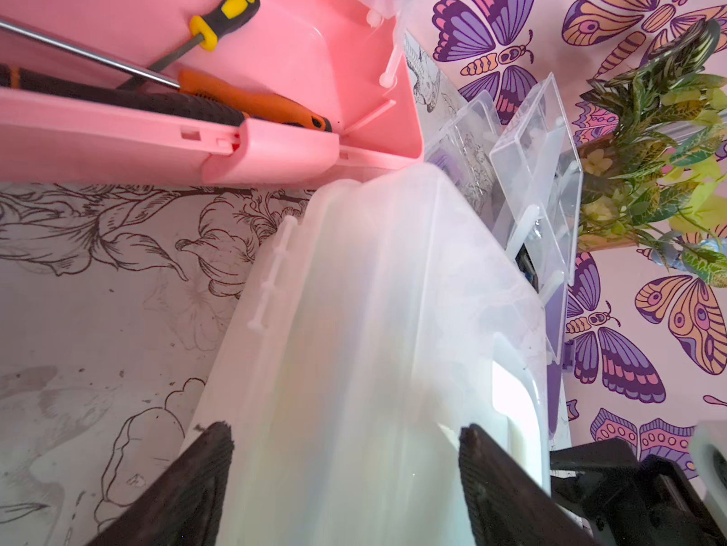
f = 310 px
Prompt: Range to the point at (21, 493)? Give it in millimeters.
Response: 111 mm

Prompt: Using depth, how far is the point at (83, 526) from the point at (100, 263)? Give it in millimeters.
Response: 104 mm

Prompt: Quick check: how far is the point at (21, 493) from the point at (632, 412)? Give it in millimeters.
Response: 860 mm

Prompt: Which is closer to where the photo was taken from, the point at (329, 50) or the point at (180, 43)?
Response: the point at (180, 43)

Prompt: For this image, determine the depth of the point at (83, 526). Give it in millimeters.
Response: 122 mm

Prompt: At what distance from the camera does the point at (100, 263) appear? Give it in millimeters.
Response: 137 mm

Prompt: Measure the point at (626, 437) to the point at (180, 43), straight line. Give it in millimeters.
Response: 888 mm

Prompt: What distance is the point at (632, 412) from the camera at? Give it in millimeters.
Response: 635 mm

